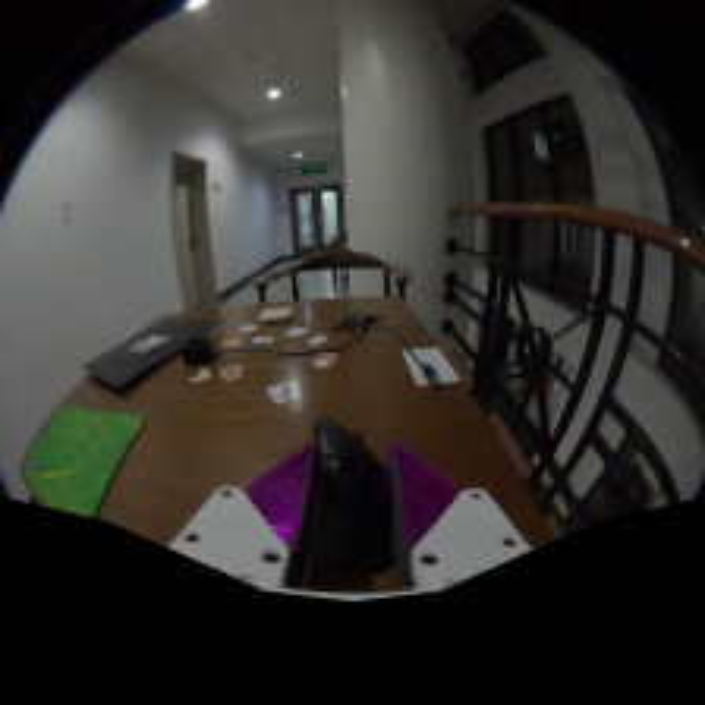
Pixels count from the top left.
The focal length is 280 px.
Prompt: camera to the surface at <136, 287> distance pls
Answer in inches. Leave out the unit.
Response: 70.8

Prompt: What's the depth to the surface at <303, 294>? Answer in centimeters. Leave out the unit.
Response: 375.7

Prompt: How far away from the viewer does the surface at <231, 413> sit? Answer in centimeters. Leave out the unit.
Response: 29.3

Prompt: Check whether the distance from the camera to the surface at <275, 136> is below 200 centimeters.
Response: nope

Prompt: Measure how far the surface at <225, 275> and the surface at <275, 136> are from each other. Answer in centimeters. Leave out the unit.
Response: 248.2

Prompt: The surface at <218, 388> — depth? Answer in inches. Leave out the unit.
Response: 13.4

